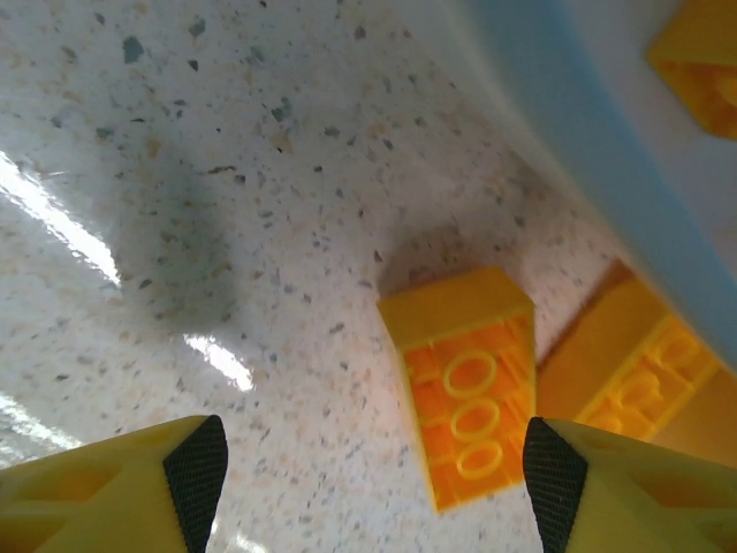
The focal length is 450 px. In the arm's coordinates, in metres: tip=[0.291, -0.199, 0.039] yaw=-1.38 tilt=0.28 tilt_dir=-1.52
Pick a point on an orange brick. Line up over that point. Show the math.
Orange brick: at (468, 399)
Spot straight below the gripper: (343, 350)
Gap right in the picture ≈ 0.026 m
Gap up in the picture ≈ -0.003 m
Picture right, in the arm's axes = (cos(yaw), sin(yaw)) = (cos(-1.38), sin(-1.38)) = (0.190, -0.982)
Picture up, in the arm's axes = (-sin(yaw), cos(yaw)) = (0.982, 0.190)
Move = gap right × picture right + gap up × picture up = 0.026 × (0.190, -0.982) + (-0.003) × (0.982, 0.190) = (0.002, -0.026) m
Target = tip + move = (0.291, -0.199) + (0.002, -0.026) = (0.293, -0.225) m
Distance to move = √(0.002² + (-0.026)²) = 0.026 m
Already lined up (within 0.02 m)? 0.026 ≥ 0.02, so no
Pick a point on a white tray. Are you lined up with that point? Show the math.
White tray: at (599, 128)
Spot straight below the gripper: (343, 350)
Gap right in the picture ≈ 0.061 m
Gap up in the picture ≈ 0.056 m
Picture right, in the arm's axes = (cos(yaw), sin(yaw)) = (cos(-1.38), sin(-1.38)) = (0.190, -0.982)
Picture up, in the arm's axes = (-sin(yaw), cos(yaw)) = (0.982, 0.190)
Move = gap right × picture right + gap up × picture up = 0.061 × (0.190, -0.982) + 0.056 × (0.982, 0.190) = (0.067, -0.049) m
Target = tip + move = (0.291, -0.199) + (0.067, -0.049) = (0.358, -0.248) m
Distance to move = √(0.067² + (-0.049)²) = 0.083 m
Lined up (within 0.02 m)? 0.083 ≥ 0.02, so no
